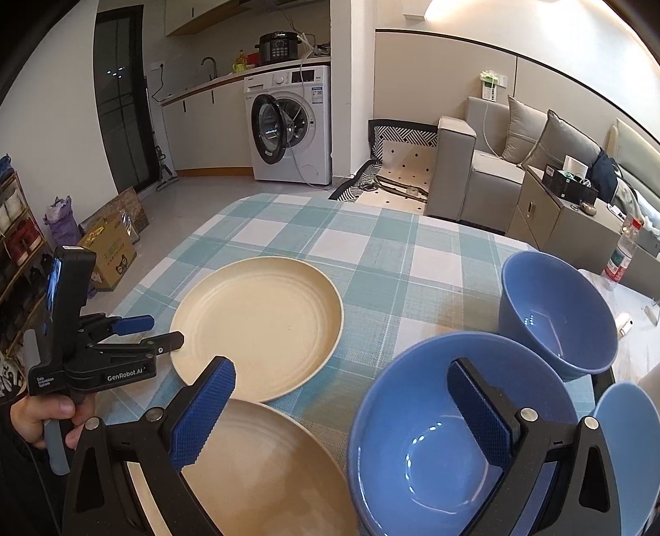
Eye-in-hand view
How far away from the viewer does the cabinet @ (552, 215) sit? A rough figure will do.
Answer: About 21 inches
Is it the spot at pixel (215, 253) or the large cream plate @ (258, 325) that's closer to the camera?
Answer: The large cream plate @ (258, 325)
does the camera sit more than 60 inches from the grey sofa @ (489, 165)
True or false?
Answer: False
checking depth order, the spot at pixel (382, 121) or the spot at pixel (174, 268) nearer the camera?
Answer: The spot at pixel (174, 268)
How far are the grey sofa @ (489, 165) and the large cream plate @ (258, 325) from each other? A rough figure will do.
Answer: About 56 inches
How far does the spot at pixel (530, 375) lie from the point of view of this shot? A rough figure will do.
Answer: About 5 inches
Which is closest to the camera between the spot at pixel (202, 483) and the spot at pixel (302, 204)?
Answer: The spot at pixel (202, 483)
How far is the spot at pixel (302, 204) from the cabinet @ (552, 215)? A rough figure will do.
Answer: About 28 inches
